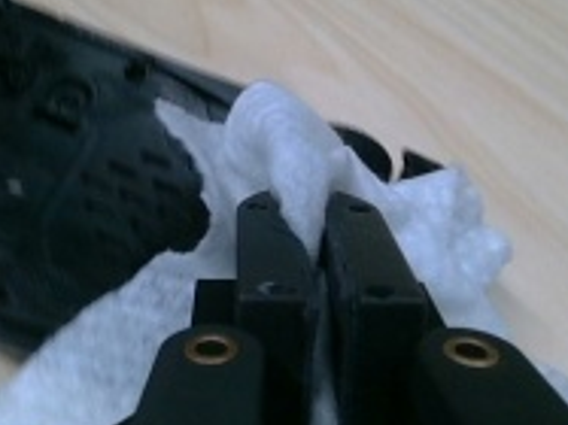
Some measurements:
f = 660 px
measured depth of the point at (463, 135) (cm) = 17.0
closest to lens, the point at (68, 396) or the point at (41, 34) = point at (68, 396)
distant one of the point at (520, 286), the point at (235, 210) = point at (520, 286)
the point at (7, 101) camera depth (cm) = 12.6
